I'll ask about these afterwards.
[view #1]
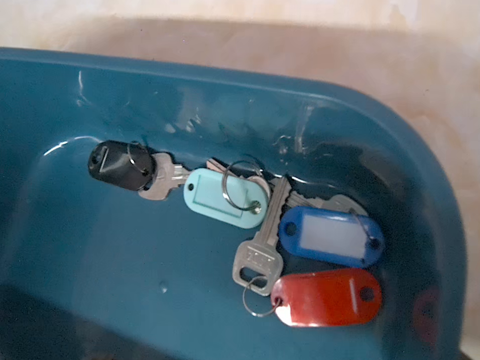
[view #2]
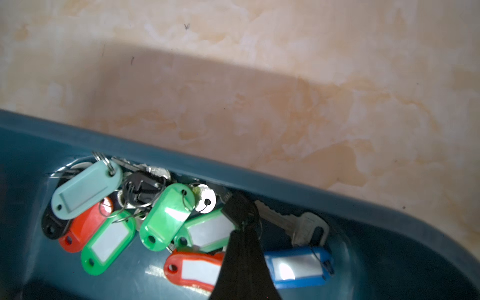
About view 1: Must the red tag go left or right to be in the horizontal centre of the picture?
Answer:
Left
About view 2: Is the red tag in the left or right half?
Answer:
Left
